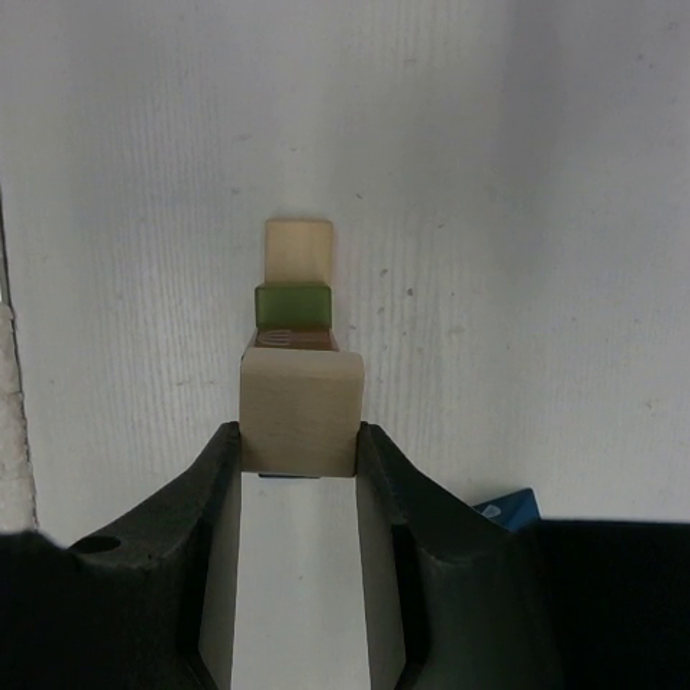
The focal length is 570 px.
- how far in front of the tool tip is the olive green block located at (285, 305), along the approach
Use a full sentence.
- The approach depth from the fingertips to the olive green block located at (285, 305) is about 6.7 centimeters.
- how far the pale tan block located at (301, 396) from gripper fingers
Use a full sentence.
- The gap between the jaw tips and the pale tan block located at (301, 396) is about 1.7 centimeters.
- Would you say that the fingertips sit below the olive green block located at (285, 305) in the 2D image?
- Yes.
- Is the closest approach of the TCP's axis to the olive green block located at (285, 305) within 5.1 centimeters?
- Yes
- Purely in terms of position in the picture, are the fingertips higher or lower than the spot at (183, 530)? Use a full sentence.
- In the picture, the fingertips appear higher than the spot at (183, 530).
